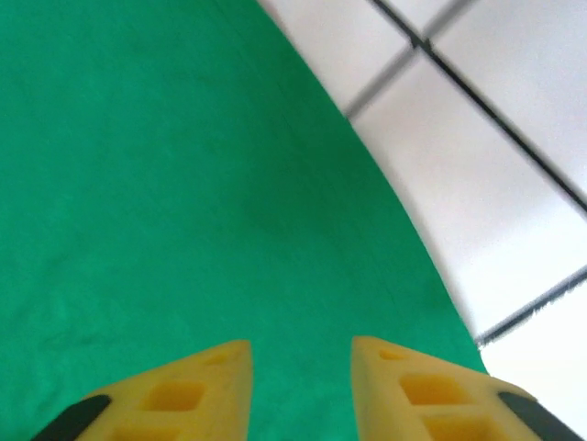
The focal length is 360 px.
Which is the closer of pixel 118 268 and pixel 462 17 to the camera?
pixel 462 17

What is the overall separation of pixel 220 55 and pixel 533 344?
169 millimetres

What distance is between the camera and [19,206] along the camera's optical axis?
0.203m

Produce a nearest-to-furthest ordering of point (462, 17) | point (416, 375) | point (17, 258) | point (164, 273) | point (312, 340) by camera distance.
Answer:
point (416, 375), point (462, 17), point (312, 340), point (164, 273), point (17, 258)

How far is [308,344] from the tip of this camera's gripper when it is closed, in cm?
6.5

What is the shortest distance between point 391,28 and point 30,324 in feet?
0.791

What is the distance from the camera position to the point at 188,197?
16.9cm

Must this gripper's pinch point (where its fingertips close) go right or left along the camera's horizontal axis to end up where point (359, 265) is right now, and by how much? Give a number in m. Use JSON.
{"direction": "right", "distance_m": 0.025}

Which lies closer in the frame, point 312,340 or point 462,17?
point 462,17

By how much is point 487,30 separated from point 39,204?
0.227 meters

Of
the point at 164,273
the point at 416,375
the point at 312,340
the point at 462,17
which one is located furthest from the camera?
the point at 164,273

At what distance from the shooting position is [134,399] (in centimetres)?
6.3

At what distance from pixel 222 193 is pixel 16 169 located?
0.130 m

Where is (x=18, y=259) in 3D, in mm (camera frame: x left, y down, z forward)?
(158, 20, 206)

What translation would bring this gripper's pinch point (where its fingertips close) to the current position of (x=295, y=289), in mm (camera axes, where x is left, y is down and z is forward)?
(1, -6, 63)

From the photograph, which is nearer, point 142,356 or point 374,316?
point 374,316

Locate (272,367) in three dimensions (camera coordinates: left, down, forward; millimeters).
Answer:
(9, 63, 160)

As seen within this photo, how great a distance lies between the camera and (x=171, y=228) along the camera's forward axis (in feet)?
0.570

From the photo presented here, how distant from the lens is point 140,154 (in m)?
0.175

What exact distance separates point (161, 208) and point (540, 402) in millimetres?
176

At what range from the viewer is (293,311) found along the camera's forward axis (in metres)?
0.156

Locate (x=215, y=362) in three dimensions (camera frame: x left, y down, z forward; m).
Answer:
(0.017, 0.030, 0.077)

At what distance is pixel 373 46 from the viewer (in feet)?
0.453

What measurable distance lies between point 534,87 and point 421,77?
3.7 cm

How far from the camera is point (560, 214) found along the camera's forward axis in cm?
12.4

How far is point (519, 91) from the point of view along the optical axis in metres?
0.124

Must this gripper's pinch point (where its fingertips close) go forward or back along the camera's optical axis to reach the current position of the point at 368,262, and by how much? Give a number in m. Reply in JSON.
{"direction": "forward", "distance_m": 0.052}
